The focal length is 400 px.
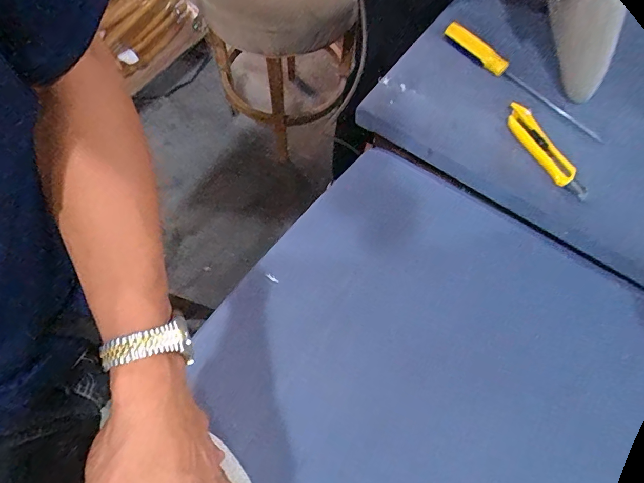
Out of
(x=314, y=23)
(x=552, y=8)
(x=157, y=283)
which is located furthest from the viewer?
(x=314, y=23)

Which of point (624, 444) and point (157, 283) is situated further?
point (624, 444)

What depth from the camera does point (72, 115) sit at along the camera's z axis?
25.1cm

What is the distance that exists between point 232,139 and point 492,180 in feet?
3.948

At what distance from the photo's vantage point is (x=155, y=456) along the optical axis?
0.814 ft

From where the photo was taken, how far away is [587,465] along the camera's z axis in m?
0.451

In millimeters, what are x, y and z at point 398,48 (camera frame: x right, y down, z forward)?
(143, -361, 743)

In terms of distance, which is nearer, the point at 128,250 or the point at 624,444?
the point at 128,250

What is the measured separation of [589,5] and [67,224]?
0.579 metres

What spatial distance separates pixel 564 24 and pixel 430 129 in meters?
0.210

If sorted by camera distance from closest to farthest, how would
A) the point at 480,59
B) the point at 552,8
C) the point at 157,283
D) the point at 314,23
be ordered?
the point at 157,283 → the point at 552,8 → the point at 480,59 → the point at 314,23

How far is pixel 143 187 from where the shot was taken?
0.278m

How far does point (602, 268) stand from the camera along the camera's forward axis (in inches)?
20.67

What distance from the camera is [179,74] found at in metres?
1.719

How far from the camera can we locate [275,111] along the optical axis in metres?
1.353

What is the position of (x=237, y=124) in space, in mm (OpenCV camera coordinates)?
(-332, -459, 1566)

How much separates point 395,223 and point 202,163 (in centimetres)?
119.9

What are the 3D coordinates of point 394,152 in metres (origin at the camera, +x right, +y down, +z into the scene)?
(0.111, -0.137, 0.610)

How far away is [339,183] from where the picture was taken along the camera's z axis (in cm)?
57.2

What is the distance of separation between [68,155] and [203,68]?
1.605m

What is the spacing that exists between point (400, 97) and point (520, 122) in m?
0.178

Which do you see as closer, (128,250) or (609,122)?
(128,250)

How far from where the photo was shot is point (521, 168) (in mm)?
543
